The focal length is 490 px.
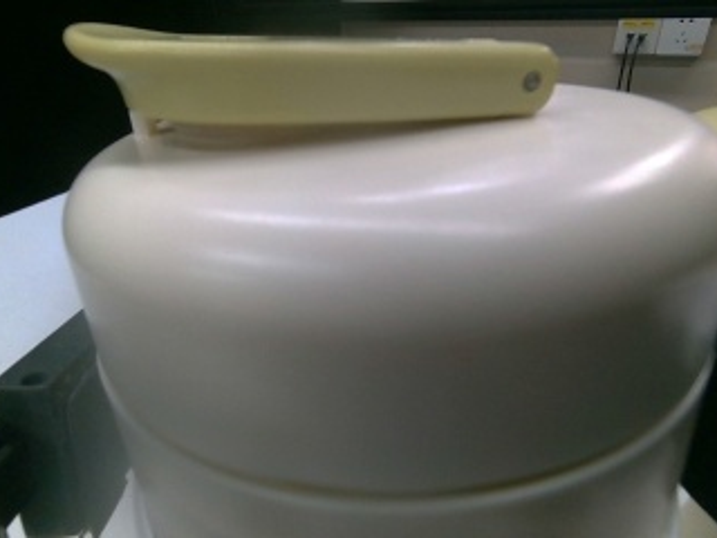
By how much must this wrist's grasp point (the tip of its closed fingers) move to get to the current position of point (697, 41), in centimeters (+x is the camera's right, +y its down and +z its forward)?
(72.1, -49.3, 95.3)

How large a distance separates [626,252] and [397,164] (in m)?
0.023

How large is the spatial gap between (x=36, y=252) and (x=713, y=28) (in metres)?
1.313

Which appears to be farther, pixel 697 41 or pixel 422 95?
pixel 697 41

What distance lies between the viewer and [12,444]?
0.061 meters

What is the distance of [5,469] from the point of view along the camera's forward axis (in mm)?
60

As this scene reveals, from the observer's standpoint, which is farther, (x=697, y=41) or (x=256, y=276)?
(x=697, y=41)

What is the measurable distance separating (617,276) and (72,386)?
66 mm

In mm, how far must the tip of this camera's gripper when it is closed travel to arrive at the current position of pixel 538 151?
65

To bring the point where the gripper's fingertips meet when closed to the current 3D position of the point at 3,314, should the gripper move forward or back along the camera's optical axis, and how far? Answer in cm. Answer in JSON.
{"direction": "forward", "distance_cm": 14.2}

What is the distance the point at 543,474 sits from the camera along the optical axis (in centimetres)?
5.1

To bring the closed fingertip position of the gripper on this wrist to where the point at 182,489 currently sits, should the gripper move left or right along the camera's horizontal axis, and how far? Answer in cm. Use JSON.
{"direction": "left", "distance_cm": 2.5}

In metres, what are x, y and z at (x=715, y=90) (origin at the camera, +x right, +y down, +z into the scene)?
(0.789, -0.394, 1.103)

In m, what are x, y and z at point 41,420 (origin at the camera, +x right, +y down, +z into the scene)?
(-0.040, 0.019, 0.060)

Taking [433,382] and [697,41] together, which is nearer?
[433,382]

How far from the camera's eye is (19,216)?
364mm

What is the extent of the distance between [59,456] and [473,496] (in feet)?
0.168

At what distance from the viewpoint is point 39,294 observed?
10.60 inches

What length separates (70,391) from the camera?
6.2 centimetres

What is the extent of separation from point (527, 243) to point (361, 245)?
0.048ft

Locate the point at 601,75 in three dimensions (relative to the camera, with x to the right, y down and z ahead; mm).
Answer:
(580, -464, 1182)

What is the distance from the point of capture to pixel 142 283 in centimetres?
4.7

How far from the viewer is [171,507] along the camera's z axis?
60mm

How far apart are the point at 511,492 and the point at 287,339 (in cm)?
2.9

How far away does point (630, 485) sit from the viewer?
0.058m
